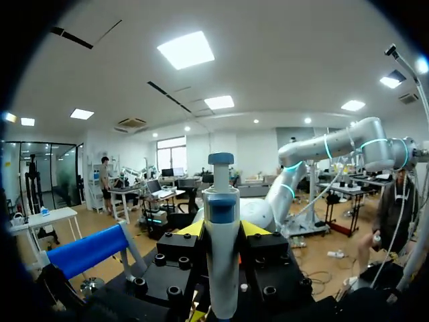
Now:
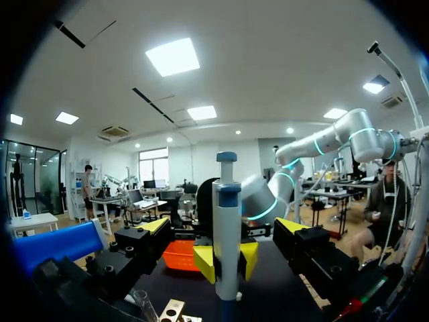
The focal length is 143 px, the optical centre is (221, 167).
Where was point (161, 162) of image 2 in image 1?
[179, 150]
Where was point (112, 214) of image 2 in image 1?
[130, 202]
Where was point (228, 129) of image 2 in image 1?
[246, 118]
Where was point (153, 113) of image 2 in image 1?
[169, 104]
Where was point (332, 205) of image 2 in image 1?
[346, 199]
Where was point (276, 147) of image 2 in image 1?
[292, 139]
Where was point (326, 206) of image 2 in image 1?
[341, 200]
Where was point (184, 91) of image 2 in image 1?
[199, 82]
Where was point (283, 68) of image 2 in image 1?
[299, 58]
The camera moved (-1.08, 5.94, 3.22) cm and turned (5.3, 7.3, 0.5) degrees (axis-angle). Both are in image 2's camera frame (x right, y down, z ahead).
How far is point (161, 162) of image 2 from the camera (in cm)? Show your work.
In image 1: (179, 150)
Lens distortion: too large to triangulate
Estimated depth ≈ 547.2 cm
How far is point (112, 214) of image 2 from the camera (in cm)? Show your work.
In image 1: (130, 202)
Lens distortion: too large to triangulate
Estimated depth ≈ 311.5 cm
